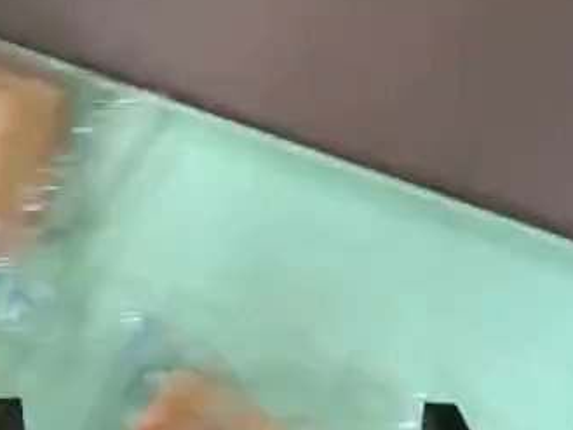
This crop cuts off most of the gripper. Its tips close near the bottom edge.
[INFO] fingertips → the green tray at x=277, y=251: 130 millimetres
